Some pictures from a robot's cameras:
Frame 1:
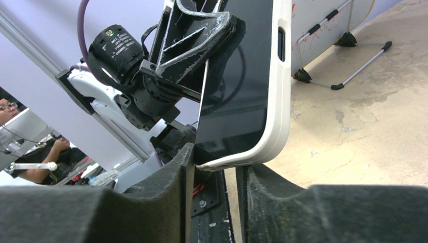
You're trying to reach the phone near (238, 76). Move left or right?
Right

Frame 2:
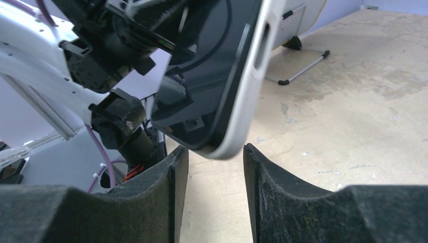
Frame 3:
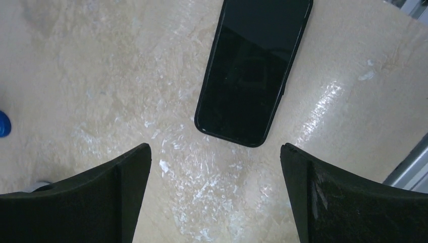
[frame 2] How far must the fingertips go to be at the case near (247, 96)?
67 mm

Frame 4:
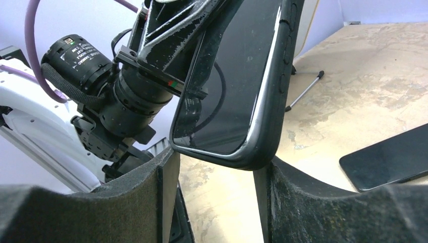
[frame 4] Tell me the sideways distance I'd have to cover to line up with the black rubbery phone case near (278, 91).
25 mm to the right

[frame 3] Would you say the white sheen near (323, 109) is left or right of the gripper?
Right

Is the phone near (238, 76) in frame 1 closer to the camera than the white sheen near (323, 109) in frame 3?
Yes

